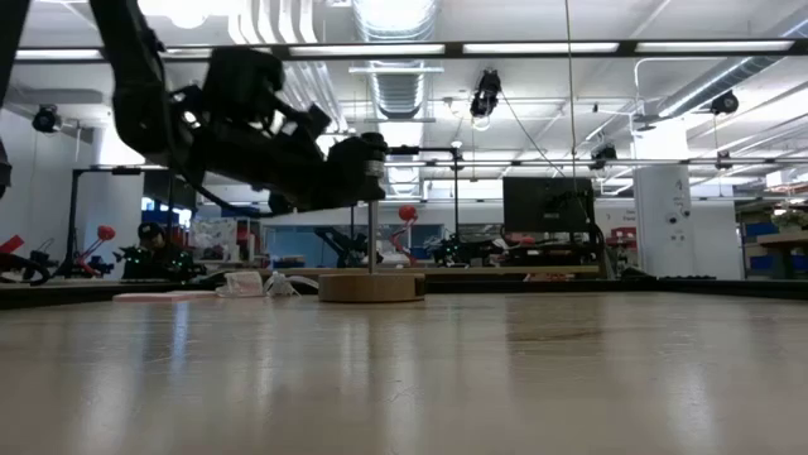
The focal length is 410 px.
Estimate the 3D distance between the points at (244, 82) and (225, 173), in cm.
9.3
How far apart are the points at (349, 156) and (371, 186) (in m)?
0.086
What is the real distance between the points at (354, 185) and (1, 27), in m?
0.367
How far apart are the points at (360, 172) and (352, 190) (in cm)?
2.1
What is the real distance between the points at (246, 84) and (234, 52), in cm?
3.6
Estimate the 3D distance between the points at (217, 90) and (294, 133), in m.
0.086
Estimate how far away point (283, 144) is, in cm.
44.6
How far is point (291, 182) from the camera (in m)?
0.450
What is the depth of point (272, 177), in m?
0.434
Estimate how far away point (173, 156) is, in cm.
41.2
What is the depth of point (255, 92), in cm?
42.0
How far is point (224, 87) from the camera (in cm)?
41.3
